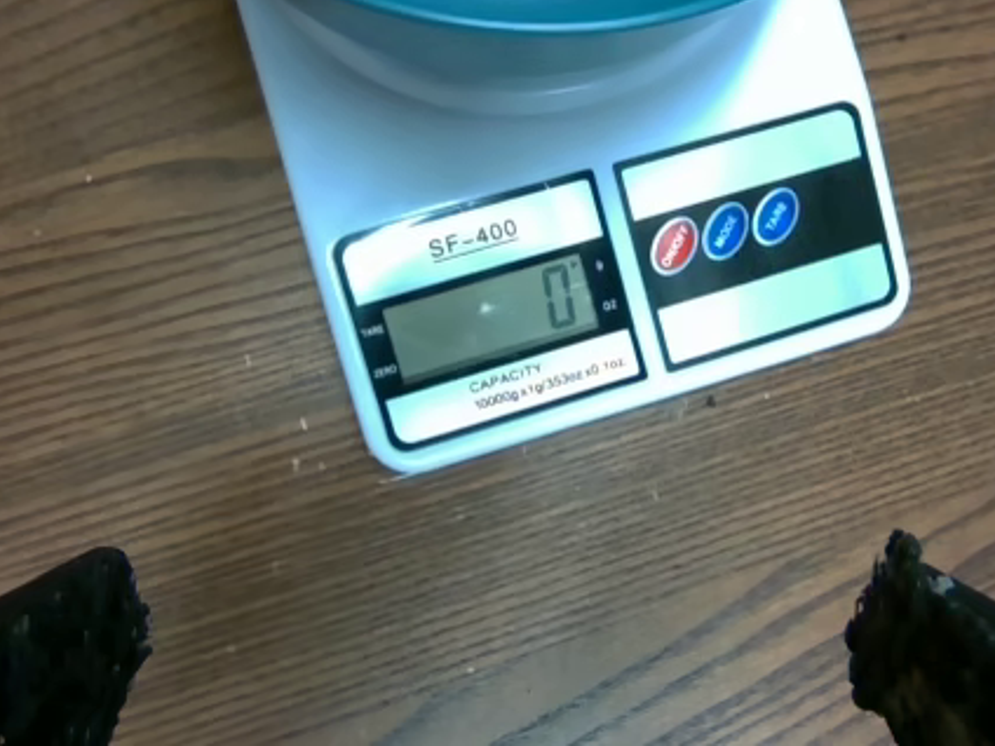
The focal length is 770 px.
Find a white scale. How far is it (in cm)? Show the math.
Position in the image: (590, 256)
Edges: (303, 225), (859, 68)
Size in pixels = √((859 − 303)² + (225 − 68)²) = 578 px
Real size ≈ 15.1 cm
Distance = focal length × real size / size in pixels = 770 × 15.1 / 578 = 20.1 cm
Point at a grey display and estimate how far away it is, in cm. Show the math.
Position in the image: (517, 310)
Edges: (394, 347), (590, 289)
Size in pixels = √((590 − 394)² + (347 − 289)²) = 204 px
Real size ≈ 5.2 cm
Distance = focal length × real size / size in pixels = 770 × 5.2 / 204 = 19.6 cm
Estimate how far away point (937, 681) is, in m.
0.083
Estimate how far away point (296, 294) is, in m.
0.207
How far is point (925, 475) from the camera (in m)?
0.220
